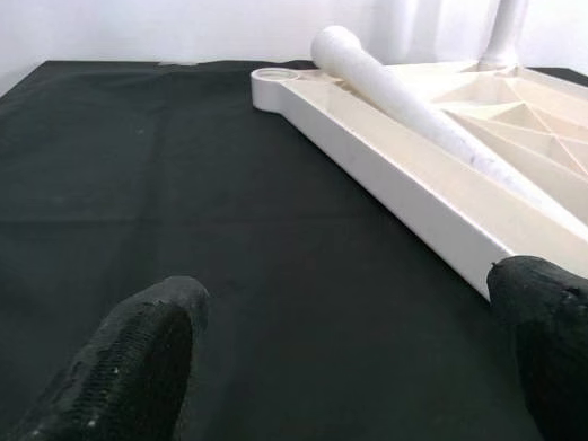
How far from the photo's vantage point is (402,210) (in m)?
0.261

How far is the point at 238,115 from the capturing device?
0.454 m

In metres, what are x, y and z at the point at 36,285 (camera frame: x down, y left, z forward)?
(0.033, 0.130, 0.238)

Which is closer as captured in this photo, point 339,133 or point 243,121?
point 339,133

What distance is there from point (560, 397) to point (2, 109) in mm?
520

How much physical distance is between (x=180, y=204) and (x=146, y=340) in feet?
0.800

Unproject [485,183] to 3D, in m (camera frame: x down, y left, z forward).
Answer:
(-0.021, -0.106, 0.249)

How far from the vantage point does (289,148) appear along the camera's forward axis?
1.266 ft

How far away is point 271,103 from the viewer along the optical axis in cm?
41.7

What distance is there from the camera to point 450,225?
0.226 meters

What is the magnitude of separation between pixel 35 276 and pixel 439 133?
0.802 feet

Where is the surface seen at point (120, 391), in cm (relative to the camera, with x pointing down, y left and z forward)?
(2.3, 2.4, 6.3)

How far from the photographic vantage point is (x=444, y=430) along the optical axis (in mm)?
170

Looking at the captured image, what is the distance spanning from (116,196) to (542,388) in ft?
0.965

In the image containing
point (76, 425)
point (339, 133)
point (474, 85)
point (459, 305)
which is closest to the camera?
point (76, 425)

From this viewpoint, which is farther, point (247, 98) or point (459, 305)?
point (247, 98)

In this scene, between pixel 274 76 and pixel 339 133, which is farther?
pixel 274 76

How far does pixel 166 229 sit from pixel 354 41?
0.779 ft

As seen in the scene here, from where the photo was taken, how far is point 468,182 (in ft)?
0.847

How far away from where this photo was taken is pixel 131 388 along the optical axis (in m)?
0.065

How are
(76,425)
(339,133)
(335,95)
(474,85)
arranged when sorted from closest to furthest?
(76,425) < (339,133) < (335,95) < (474,85)

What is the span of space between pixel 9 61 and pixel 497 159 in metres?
0.650

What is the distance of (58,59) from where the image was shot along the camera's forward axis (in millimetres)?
643
